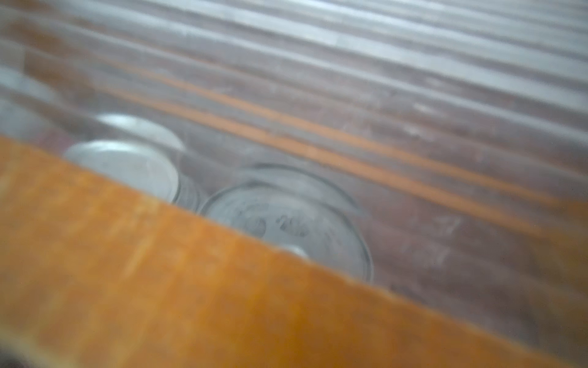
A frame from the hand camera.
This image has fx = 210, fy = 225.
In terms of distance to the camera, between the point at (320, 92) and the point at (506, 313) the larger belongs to the point at (320, 92).
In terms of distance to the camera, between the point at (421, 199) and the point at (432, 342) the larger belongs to the point at (421, 199).
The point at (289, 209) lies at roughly 193 mm from the camera.
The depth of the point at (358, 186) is 201 mm.
